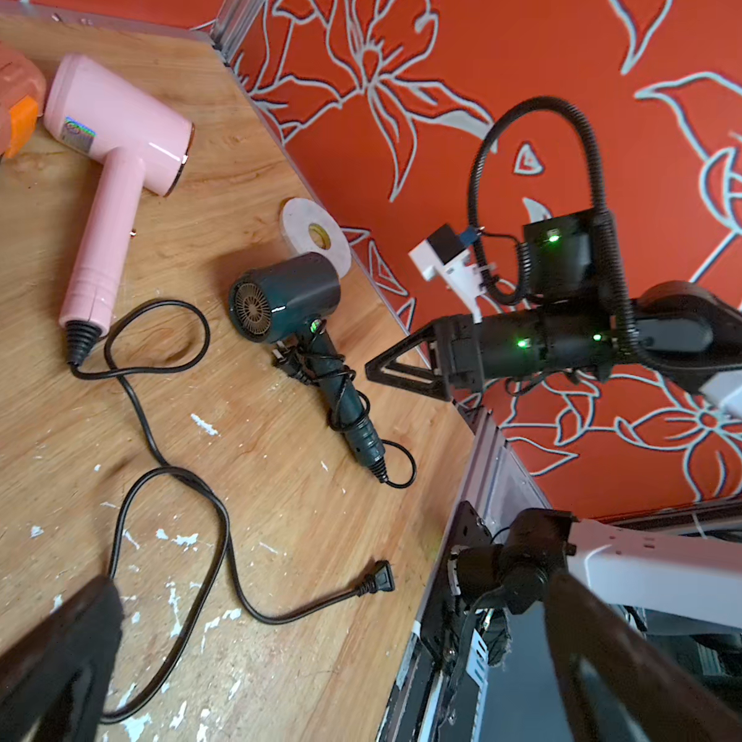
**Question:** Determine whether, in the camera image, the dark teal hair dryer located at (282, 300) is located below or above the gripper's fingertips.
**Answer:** Above

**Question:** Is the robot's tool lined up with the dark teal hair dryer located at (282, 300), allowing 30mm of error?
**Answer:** No

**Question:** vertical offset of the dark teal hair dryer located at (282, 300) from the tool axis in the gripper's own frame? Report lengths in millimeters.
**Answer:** 64mm down

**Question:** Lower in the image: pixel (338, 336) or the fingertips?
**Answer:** The fingertips

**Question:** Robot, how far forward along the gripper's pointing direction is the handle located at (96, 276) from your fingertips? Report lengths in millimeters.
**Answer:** Approximately 305mm

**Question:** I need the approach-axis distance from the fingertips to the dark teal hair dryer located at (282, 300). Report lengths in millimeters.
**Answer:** Approximately 372mm

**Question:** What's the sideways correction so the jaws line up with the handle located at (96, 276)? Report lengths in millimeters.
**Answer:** 209mm left

